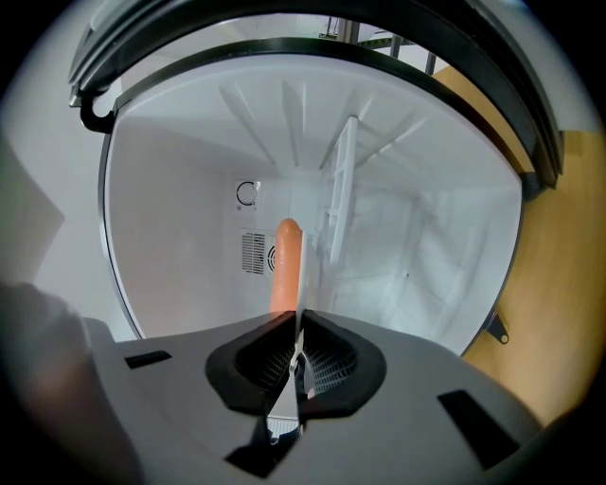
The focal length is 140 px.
Input: What is the depth value of the surface at 365,130?
Output: 91 mm
Input: Tell me how far into the scene the surface at 383,202 sits, measured from the camera.
Output: 258 mm
Input: Give the depth of the surface at 246,212 relative to the camera.
Output: 267 mm
